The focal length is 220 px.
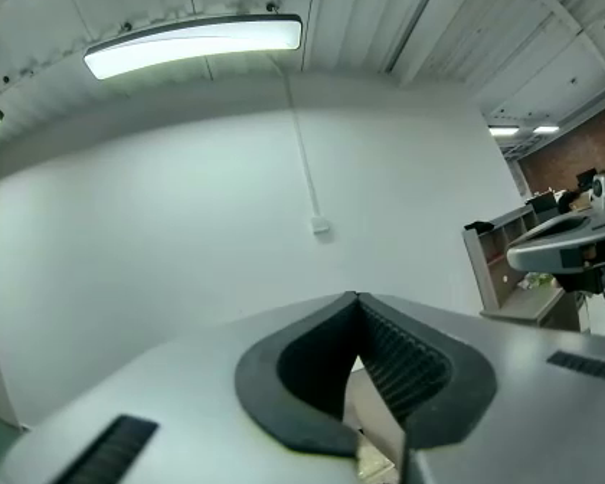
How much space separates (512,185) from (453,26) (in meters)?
1.23

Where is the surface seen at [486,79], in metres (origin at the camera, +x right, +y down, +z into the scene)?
(1.618, -1.409, 1.140)

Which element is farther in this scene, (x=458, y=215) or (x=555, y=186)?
(x=555, y=186)

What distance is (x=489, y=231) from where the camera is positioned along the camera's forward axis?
93.1 cm

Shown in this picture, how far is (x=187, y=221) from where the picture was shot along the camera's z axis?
963 millimetres

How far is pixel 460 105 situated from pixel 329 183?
1261mm

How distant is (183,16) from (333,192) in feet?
3.84

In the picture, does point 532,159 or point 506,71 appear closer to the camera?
point 506,71

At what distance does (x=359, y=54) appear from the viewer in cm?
102.9

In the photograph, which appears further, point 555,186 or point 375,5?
point 555,186

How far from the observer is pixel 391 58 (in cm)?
104.8

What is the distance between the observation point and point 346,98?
1.07m

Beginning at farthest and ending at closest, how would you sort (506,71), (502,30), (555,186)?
(555,186) > (506,71) > (502,30)

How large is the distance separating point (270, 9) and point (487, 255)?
1.79 meters

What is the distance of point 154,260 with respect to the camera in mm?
926

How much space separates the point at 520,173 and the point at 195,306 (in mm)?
5227

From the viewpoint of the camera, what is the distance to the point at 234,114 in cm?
103.0

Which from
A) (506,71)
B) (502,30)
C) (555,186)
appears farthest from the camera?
(555,186)

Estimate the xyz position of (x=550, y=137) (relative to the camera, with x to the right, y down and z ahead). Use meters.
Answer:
(4.487, -1.667, 2.033)

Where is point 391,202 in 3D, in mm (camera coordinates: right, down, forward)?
(444, -191, 1020)

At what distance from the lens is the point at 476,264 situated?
39.25 inches

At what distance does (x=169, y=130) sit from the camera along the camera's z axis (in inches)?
39.21

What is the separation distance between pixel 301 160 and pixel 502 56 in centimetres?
191.7
